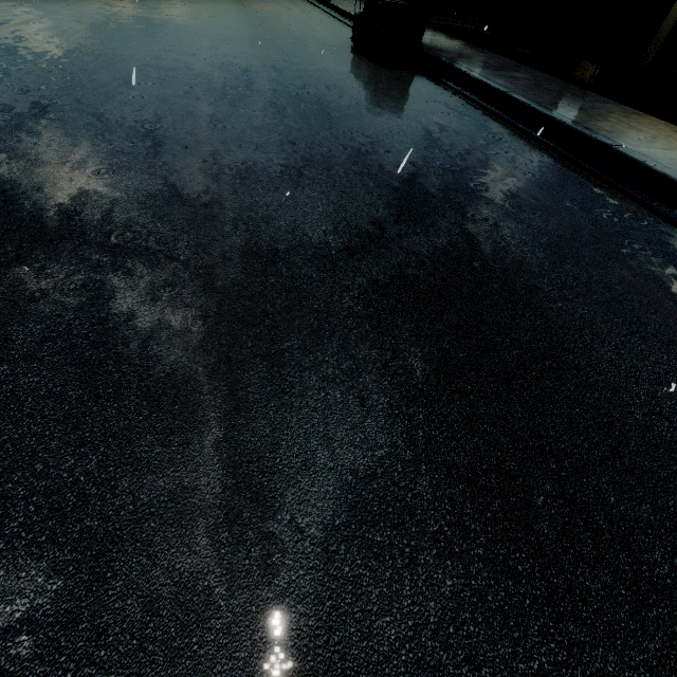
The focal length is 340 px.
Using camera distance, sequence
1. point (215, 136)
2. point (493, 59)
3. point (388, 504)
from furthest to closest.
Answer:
point (493, 59) > point (215, 136) > point (388, 504)

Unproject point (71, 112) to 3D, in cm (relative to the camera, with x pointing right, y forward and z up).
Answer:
(-342, 433, 289)

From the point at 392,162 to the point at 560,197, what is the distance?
83.7 inches

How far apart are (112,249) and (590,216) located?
4.92m

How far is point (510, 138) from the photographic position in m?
5.65

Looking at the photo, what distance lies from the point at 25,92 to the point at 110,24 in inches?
231

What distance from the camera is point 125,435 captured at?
1.67 metres

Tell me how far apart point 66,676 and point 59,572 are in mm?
327

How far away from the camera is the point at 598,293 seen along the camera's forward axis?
115 inches

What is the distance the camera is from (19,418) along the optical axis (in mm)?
1666

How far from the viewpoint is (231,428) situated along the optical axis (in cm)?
175

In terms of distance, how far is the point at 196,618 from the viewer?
1.25 metres

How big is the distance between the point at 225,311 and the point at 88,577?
4.91ft

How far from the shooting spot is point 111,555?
134 centimetres

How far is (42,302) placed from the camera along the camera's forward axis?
85.8 inches

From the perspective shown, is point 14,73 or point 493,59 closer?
point 14,73

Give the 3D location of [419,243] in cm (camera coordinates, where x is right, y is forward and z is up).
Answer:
(75, 314, 88)

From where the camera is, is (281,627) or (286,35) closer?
(281,627)

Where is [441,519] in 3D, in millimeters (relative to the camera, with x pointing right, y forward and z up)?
(477, 1564, -838)

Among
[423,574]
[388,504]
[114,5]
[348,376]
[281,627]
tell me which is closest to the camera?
[281,627]

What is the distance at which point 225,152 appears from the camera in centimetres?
402

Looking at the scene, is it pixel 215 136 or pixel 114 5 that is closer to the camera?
pixel 215 136

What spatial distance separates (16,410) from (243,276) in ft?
4.91
